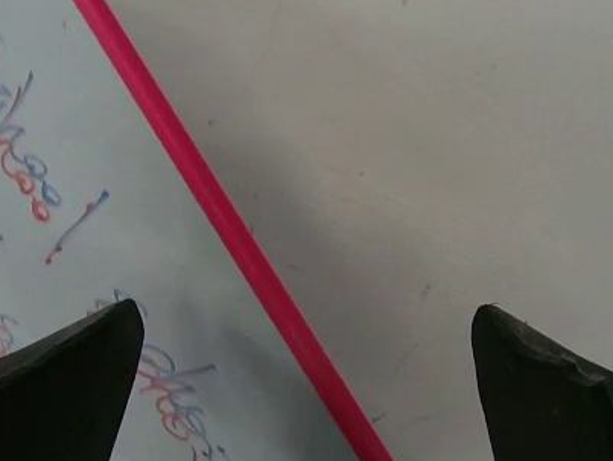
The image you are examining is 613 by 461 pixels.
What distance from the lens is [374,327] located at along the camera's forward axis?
337 mm

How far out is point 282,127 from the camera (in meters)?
0.344

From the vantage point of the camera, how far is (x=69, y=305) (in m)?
0.210

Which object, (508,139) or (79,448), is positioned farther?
(508,139)

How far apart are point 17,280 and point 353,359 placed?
0.184m

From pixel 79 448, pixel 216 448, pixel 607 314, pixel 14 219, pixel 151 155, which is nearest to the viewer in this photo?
pixel 79 448

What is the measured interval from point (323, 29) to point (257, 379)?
236 millimetres

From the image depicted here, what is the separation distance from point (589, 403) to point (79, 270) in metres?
0.165

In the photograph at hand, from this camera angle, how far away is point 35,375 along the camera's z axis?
4.11 inches

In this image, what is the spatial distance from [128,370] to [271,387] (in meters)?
0.040

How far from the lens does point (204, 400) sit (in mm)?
184

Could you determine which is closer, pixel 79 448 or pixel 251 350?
pixel 79 448

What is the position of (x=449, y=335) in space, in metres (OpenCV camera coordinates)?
(0.081, 0.060, 0.333)

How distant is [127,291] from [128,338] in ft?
0.143

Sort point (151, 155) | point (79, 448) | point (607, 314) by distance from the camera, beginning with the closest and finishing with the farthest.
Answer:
1. point (79, 448)
2. point (151, 155)
3. point (607, 314)

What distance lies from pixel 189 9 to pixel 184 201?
0.738 ft

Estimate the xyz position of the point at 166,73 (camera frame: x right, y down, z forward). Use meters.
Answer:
(-0.081, -0.091, 0.352)

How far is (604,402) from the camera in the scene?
0.273 ft

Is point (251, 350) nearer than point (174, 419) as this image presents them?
Yes

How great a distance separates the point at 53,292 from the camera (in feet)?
0.701

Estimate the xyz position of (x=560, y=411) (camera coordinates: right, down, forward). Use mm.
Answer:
(42, 30, 96)

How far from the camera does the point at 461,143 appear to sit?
1.098ft

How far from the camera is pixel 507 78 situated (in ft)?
1.094
